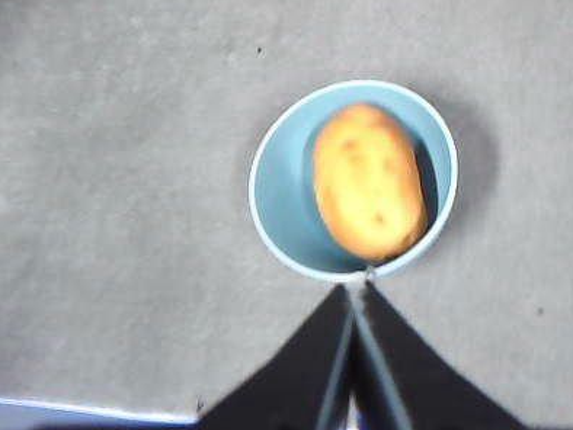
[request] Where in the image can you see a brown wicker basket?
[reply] I can't find the brown wicker basket in this picture.
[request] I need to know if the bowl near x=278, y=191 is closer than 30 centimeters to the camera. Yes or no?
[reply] No.
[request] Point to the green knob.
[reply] This photo doesn't show any green knob.
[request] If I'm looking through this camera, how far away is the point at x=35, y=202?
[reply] 50.7 centimeters.
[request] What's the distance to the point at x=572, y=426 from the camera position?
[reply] 33.6 centimeters.
